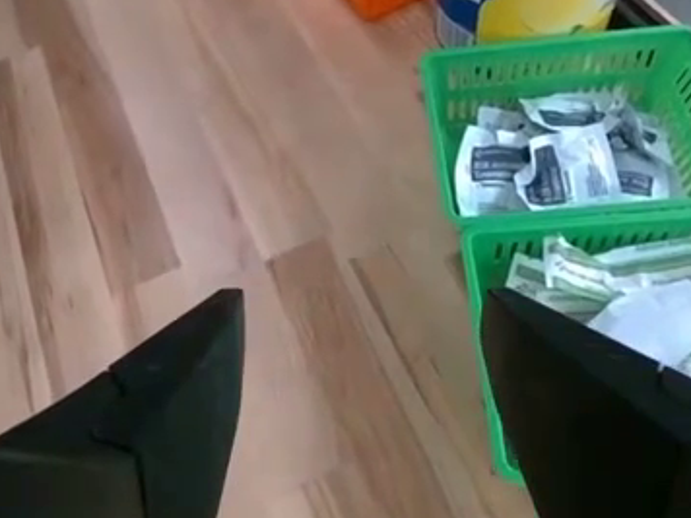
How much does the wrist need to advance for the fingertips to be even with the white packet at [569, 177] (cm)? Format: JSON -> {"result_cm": 20.4}
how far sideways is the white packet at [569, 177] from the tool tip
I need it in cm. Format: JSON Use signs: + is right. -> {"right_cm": 11.9}
